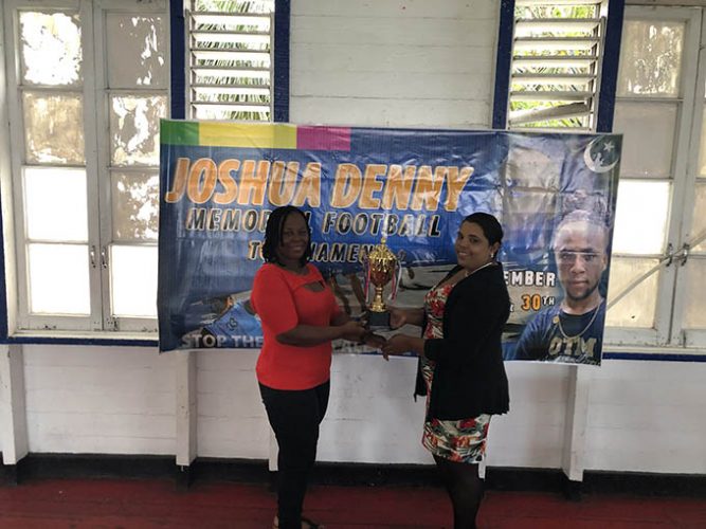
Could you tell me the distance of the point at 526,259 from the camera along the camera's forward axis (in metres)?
2.47

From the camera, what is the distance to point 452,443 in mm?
1976

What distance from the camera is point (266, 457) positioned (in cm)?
281

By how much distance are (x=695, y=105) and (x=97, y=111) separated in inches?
114

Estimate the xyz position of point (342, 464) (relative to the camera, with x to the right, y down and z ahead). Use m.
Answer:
(-0.06, 1.06, 2.78)

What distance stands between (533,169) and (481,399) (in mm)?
1113

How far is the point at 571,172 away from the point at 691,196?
0.68 metres

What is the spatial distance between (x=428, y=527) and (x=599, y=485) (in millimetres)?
987

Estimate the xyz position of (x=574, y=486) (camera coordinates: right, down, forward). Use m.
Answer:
(1.13, 1.13, 2.69)

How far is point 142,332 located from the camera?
270cm

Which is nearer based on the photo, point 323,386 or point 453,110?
point 323,386

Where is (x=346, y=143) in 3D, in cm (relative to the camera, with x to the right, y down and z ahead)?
(-3, -55, 239)

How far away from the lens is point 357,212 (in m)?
2.44

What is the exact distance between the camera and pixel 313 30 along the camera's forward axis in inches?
96.6

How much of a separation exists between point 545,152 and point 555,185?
157mm

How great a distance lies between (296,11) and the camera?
2.44 meters

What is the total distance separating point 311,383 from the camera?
2.01m

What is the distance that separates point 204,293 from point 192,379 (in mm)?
512

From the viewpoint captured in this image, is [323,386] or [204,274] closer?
[323,386]

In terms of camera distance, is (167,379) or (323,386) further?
(167,379)

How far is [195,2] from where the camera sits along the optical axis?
8.26 feet
